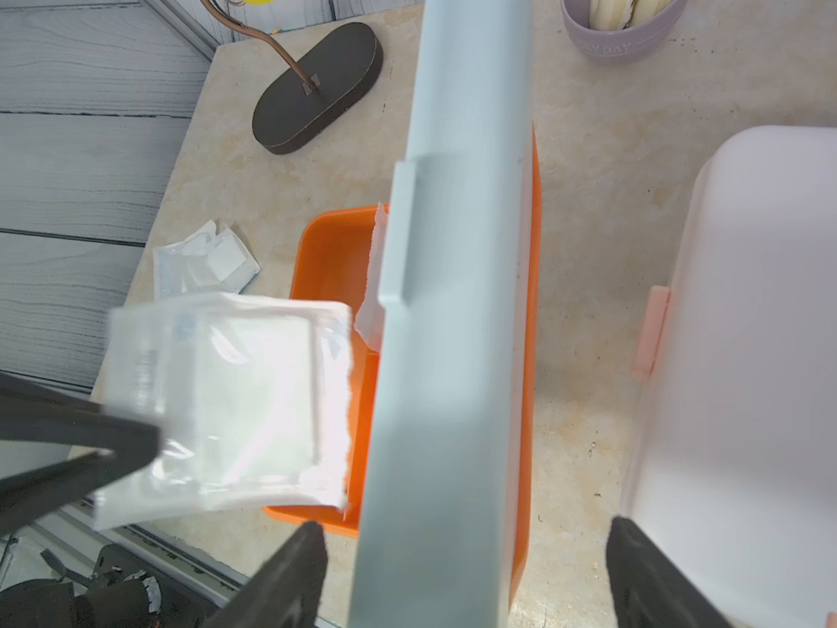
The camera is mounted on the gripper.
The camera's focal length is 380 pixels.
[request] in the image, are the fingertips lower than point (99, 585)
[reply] no
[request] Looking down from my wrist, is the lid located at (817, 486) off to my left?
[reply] no
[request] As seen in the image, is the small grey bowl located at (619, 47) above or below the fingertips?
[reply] above
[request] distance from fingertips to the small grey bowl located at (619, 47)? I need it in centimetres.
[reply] 39.9
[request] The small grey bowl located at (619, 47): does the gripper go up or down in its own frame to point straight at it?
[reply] up
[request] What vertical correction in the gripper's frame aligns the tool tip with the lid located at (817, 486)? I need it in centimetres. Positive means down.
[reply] 3.3
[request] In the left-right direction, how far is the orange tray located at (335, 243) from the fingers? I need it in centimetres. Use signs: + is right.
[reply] -11.3
